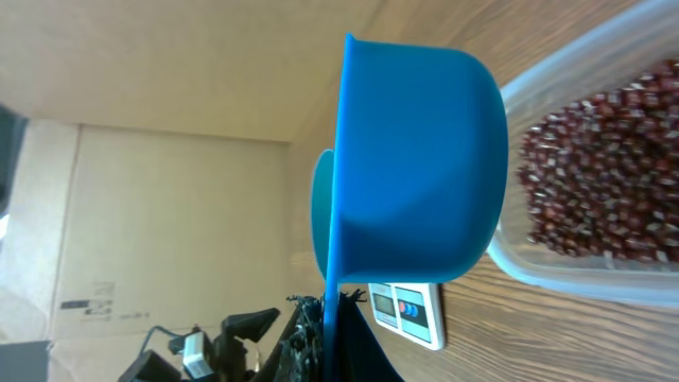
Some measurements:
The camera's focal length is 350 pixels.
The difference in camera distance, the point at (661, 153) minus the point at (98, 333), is -32.6in.
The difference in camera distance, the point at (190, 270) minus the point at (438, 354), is 27.7in.
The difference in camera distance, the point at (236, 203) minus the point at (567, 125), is 37.6in.
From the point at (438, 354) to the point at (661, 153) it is 11.7in.
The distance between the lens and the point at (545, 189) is 8.2in.
